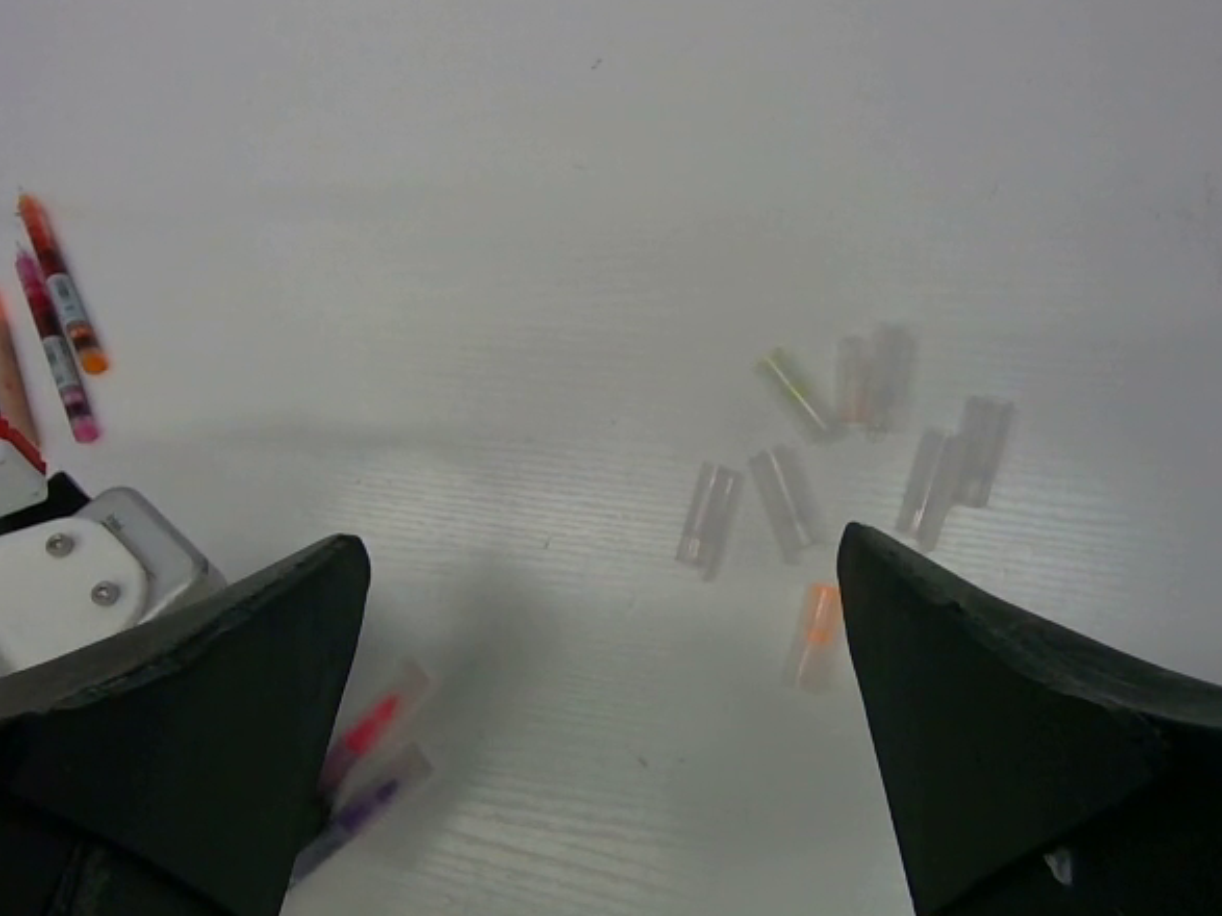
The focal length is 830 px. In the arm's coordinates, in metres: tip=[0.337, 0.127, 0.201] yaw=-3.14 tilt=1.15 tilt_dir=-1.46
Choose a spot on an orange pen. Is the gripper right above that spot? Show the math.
Orange pen: pixel (71, 313)
Going straight down, the gripper lands at: (721, 608)
Gap right in the picture ≈ -0.317 m
Gap up in the picture ≈ 0.150 m
Picture right, in the arm's axes = (cos(yaw), sin(yaw)) = (cos(-3.14), sin(-3.14)) = (-1.000, -0.002)
Picture up, in the arm's axes = (-sin(yaw), cos(yaw)) = (0.002, -1.000)
Move = gap right × picture right + gap up × picture up = -0.317 × (-1.000, -0.002) + 0.150 × (0.002, -1.000) = (0.317, -0.149) m
New position = tip + move = (0.337, 0.127) + (0.317, -0.149) = (0.654, -0.022) m
Length of the move = √(0.317² + (-0.149)²) = 0.350 m
Lined up (within 0.02 m)? 0.350 ≥ 0.02, so no
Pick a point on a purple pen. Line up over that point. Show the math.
Purple pen: pixel (409, 771)
Going straight down, the gripper lands at: (721, 608)
Gap right in the picture ≈ -0.128 m
Gap up in the picture ≈ -0.062 m
Picture right, in the arm's axes = (cos(yaw), sin(yaw)) = (cos(-3.14), sin(-3.14)) = (-1.000, -0.002)
Picture up, in the arm's axes = (-sin(yaw), cos(yaw)) = (0.002, -1.000)
Move = gap right × picture right + gap up × picture up = -0.128 × (-1.000, -0.002) + (-0.062) × (0.002, -1.000) = (0.128, 0.062) m
New position = tip + move = (0.337, 0.127) + (0.128, 0.062) = (0.465, 0.189) m
Length of the move = √(0.128² + 0.062²) = 0.142 m
Lined up already (within 0.02 m)? 0.142 ≥ 0.02, so no
